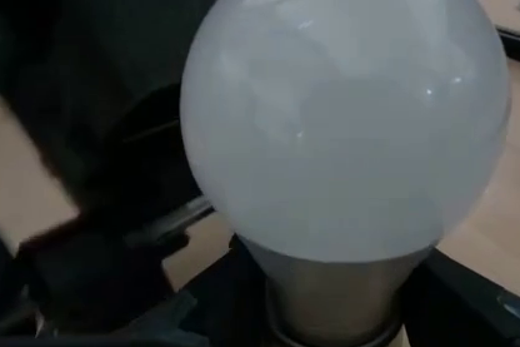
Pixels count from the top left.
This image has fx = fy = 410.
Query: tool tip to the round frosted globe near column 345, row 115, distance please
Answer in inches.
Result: 2.3 in
